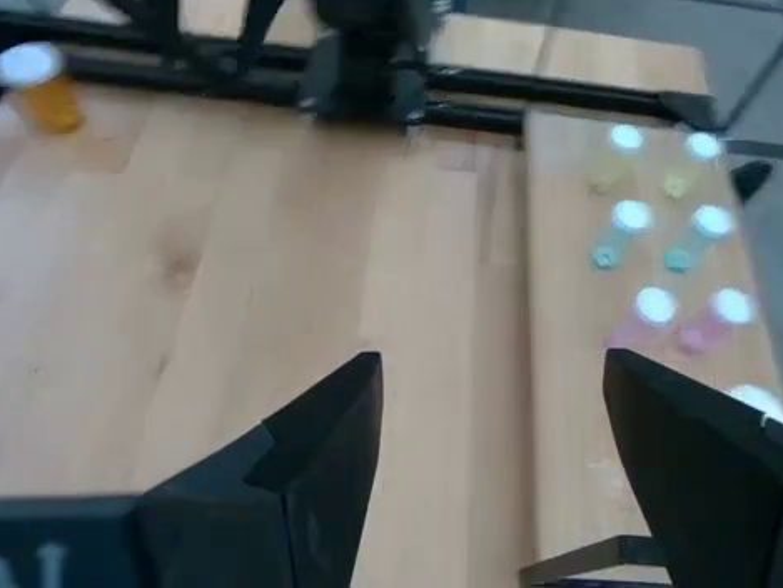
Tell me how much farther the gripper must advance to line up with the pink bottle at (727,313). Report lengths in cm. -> 23.9 centimeters
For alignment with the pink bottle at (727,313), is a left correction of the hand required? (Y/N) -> N
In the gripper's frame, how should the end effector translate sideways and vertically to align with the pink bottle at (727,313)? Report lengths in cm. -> right: 17.7 centimeters / down: 9.2 centimeters
